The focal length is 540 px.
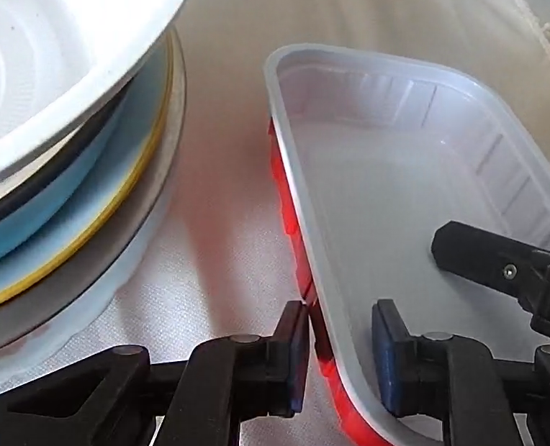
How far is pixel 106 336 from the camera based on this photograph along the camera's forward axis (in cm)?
17.8

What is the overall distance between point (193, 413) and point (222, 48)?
0.692ft

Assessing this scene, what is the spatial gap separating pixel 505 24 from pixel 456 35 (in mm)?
67

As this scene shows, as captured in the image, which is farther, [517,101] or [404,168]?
[517,101]

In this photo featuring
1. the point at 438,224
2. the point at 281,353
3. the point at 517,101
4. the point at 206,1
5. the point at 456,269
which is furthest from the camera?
the point at 517,101

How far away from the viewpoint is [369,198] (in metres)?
0.206

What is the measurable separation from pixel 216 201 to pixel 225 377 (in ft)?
0.438

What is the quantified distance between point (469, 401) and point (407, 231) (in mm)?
130

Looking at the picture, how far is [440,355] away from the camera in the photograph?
101 mm

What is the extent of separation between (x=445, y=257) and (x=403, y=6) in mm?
205

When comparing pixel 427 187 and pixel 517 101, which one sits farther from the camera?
pixel 517 101

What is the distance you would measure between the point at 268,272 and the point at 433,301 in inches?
2.52

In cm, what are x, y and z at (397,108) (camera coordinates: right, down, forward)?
(5.1, -4.8, 22.0)

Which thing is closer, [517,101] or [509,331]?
[509,331]

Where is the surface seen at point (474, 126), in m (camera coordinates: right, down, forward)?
(0.085, -0.041, 0.218)

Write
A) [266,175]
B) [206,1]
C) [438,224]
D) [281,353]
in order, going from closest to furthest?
[281,353] < [438,224] < [266,175] < [206,1]

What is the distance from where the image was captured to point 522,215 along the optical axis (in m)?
0.198

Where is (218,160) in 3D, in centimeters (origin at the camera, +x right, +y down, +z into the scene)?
(-2.4, -2.6, 22.5)

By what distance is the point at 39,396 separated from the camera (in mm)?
80

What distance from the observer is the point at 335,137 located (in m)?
0.218

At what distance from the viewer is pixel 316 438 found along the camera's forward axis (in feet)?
0.599

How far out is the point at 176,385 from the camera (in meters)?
0.093

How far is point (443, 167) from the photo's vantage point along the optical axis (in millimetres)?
223
